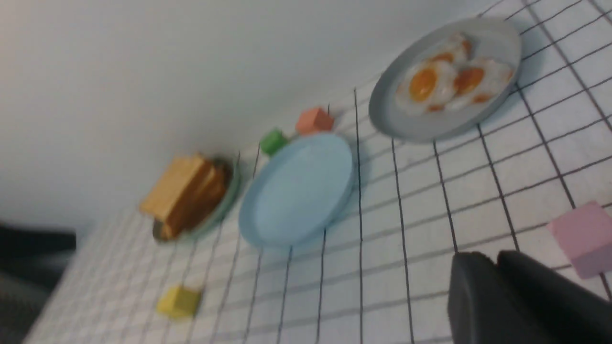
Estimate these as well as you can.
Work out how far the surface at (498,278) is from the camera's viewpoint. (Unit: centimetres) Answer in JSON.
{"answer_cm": 9.6}

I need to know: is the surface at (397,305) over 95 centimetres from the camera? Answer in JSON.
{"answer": false}

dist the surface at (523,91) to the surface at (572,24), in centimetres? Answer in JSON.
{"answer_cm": 8.7}

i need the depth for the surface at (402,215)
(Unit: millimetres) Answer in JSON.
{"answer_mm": 440}

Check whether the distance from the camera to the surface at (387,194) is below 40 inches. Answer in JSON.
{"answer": true}

